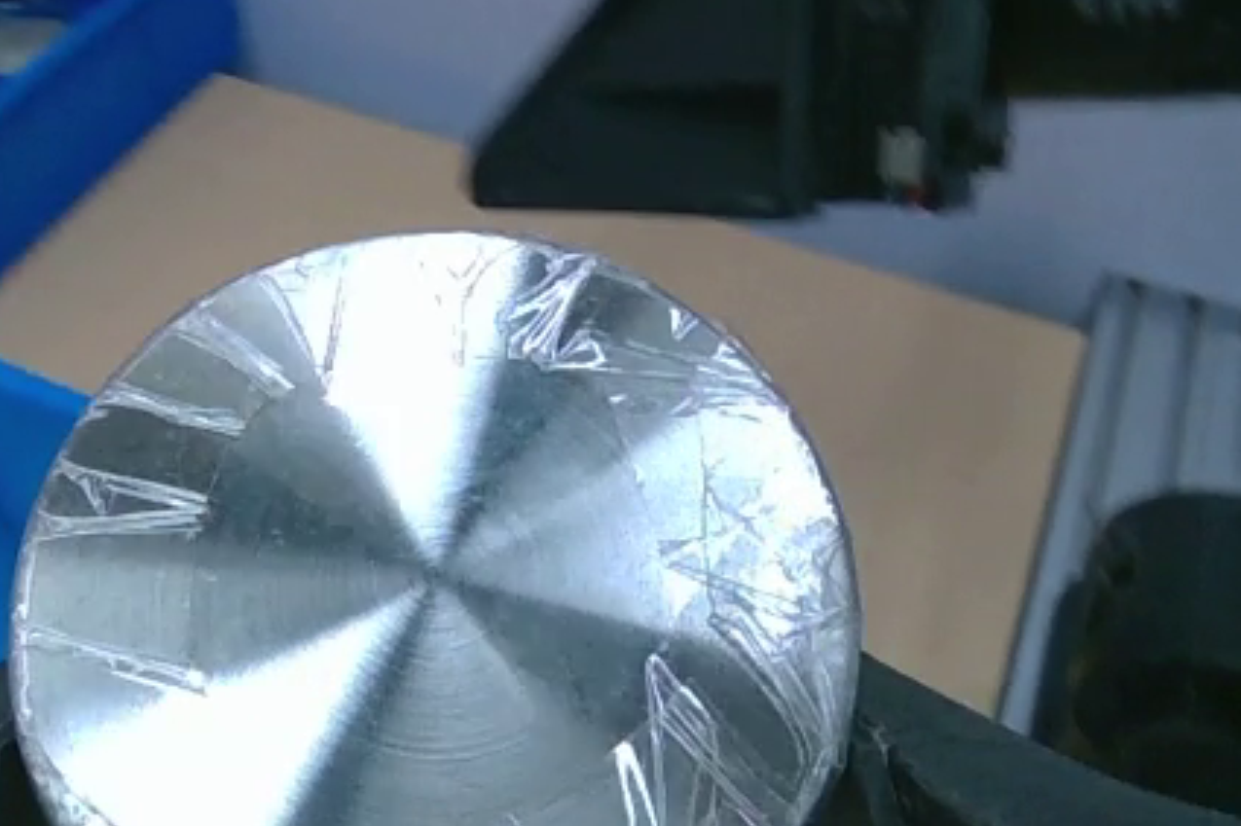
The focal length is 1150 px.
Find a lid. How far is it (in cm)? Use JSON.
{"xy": [436, 643], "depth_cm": 8.8}
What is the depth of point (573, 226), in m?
0.635
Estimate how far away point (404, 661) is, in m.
0.087
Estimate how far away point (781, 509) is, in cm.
9.1
